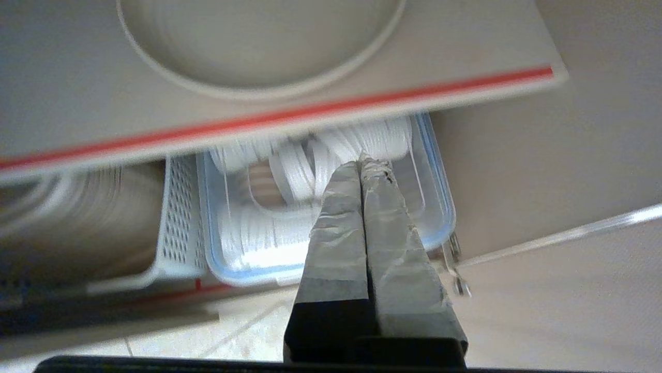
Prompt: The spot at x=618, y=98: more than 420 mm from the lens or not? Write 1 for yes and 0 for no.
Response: 0

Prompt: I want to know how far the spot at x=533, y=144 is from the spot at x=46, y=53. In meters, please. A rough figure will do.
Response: 0.39 m

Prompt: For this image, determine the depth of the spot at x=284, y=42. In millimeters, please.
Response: 248 mm

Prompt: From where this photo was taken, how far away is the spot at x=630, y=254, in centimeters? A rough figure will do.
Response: 20 cm

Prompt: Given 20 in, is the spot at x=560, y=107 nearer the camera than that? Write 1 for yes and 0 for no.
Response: 1

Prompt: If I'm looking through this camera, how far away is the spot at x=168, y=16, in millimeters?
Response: 253 mm

